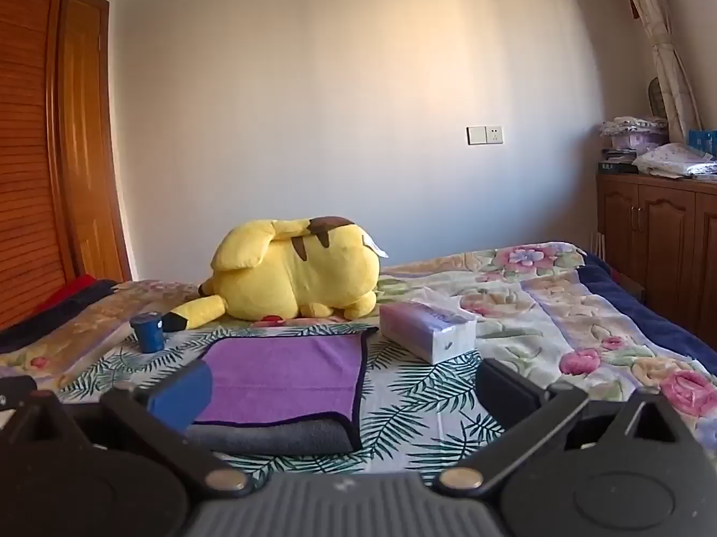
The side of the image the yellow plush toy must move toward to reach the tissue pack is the right.
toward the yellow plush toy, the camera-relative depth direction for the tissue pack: farther
